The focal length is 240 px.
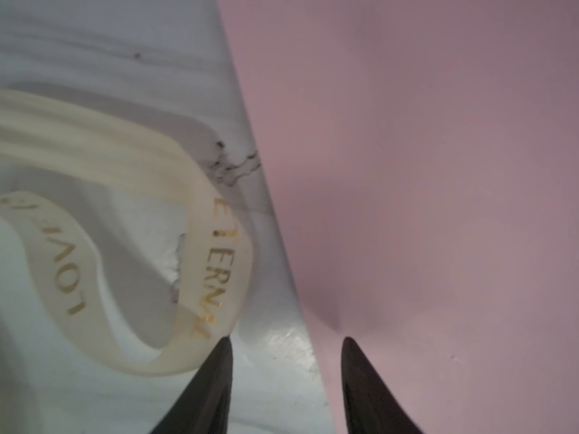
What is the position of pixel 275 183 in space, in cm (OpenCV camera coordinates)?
(-0.6, -1.2, 9.4)

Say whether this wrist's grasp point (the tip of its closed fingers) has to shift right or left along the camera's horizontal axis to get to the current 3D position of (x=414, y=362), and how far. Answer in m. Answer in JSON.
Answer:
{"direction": "right", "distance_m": 0.056}

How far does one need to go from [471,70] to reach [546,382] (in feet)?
0.428

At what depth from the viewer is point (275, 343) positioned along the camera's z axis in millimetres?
107

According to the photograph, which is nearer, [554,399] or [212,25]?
[212,25]

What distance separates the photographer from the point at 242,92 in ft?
0.290

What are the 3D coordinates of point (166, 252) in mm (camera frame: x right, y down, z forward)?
(-49, 13, 98)

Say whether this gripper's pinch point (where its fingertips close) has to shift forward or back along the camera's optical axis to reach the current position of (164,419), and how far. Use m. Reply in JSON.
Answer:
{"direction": "back", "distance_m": 0.034}

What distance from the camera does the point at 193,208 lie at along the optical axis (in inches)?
3.66

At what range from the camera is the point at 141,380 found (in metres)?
0.109

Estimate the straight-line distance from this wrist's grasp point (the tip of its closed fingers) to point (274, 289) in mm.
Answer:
23

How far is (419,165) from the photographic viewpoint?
0.092 meters

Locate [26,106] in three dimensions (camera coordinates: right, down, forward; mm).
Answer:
(-91, -36, 84)

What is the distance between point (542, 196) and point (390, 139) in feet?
0.208

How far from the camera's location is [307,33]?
0.277ft

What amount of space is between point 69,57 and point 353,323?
0.144m

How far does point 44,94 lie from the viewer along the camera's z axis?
0.287 ft

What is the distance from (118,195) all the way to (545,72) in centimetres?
16.2

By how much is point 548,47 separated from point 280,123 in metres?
0.097

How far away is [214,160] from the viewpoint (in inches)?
3.64

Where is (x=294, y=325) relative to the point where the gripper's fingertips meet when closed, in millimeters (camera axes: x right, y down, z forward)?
(3, -6, 11)

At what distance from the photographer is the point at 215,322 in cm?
10.1

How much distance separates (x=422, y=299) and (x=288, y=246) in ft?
0.197

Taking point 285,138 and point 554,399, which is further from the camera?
point 554,399

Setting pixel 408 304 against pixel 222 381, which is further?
pixel 408 304
